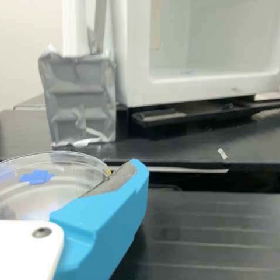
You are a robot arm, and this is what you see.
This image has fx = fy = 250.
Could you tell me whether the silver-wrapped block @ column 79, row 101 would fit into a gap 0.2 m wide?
yes
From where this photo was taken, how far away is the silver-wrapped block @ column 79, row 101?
32.6 cm
